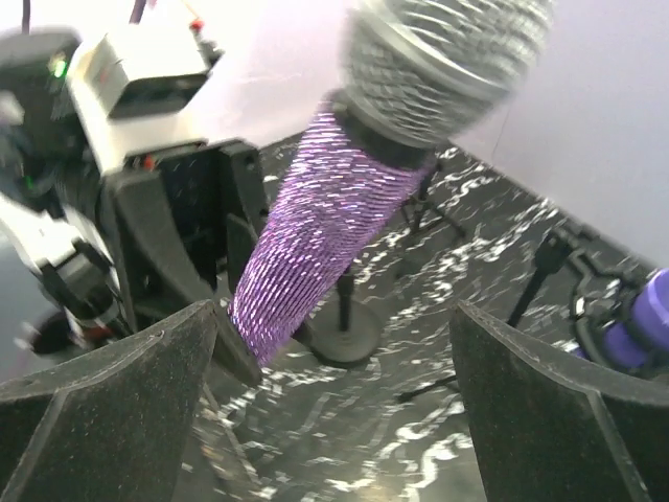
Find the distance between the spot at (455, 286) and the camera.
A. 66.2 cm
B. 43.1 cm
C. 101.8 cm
A
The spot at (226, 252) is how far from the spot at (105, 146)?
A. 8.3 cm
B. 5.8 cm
A
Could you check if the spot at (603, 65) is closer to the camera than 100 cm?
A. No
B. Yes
B
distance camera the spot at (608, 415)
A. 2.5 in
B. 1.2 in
A
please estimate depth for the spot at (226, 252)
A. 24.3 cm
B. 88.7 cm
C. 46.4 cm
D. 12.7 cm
A
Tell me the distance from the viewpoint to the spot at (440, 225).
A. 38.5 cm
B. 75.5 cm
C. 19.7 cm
B
